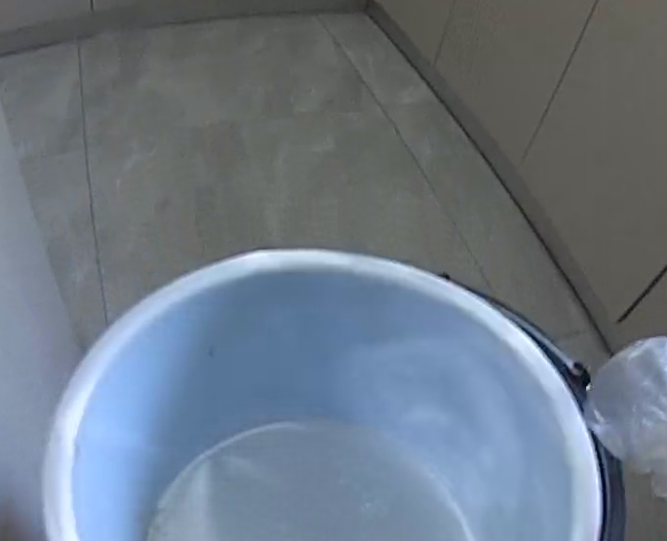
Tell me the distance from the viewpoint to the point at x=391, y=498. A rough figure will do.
Roughly 108 millimetres.
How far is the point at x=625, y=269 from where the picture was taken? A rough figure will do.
It's roughly 1067 millimetres from the lens.
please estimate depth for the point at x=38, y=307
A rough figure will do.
Approximately 633 millimetres.
